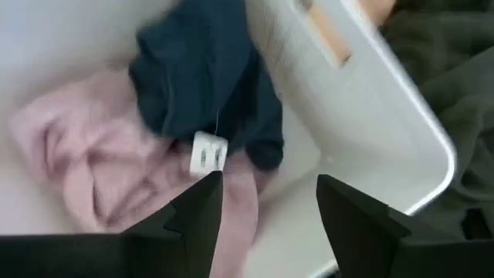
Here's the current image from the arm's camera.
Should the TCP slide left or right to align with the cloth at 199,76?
left
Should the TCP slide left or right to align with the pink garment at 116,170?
left
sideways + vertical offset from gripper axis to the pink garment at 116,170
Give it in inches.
left by 5.6 inches, down by 2.4 inches
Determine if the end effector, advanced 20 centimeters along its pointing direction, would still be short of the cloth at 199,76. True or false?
false
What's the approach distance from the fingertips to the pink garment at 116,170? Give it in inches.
about 5.1 inches
